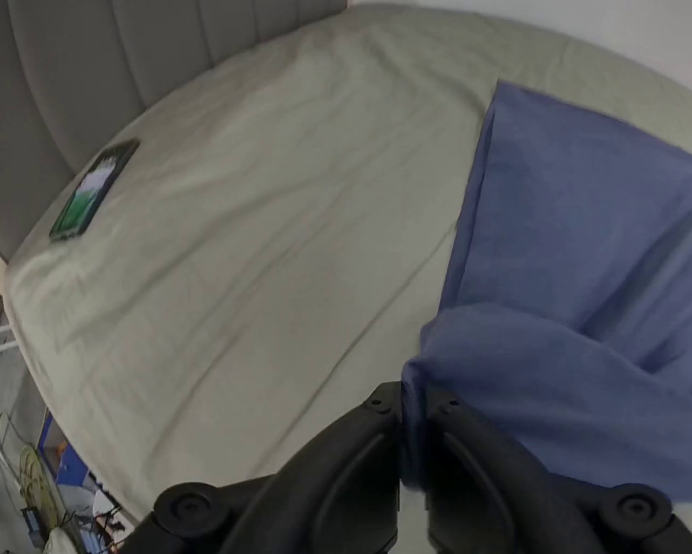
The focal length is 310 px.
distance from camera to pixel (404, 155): 245 mm
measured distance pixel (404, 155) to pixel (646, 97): 572 mm
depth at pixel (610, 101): 294 mm
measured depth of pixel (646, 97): 313 mm
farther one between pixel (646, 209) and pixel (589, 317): pixel (646, 209)
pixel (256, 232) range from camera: 218 mm
